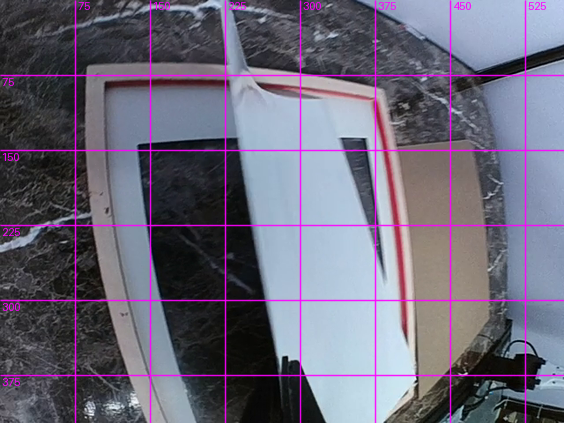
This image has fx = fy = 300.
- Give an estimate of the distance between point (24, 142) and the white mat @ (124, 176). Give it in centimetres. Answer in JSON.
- {"result_cm": 9.1}
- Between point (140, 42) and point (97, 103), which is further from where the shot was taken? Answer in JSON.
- {"result": "point (140, 42)"}
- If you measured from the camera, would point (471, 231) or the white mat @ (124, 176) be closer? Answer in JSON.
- {"result": "white mat @ (124, 176)"}
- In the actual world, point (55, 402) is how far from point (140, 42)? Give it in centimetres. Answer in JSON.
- {"result_cm": 31.6}
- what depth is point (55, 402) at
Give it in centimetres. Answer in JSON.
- {"result_cm": 16.6}
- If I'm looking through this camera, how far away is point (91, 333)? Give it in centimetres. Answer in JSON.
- {"result_cm": 19.2}
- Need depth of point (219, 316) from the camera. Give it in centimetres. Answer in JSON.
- {"result_cm": 24.7}
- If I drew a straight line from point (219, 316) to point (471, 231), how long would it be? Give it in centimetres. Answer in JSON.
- {"result_cm": 49.0}
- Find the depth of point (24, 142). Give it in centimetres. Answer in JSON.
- {"result_cm": 17.3}
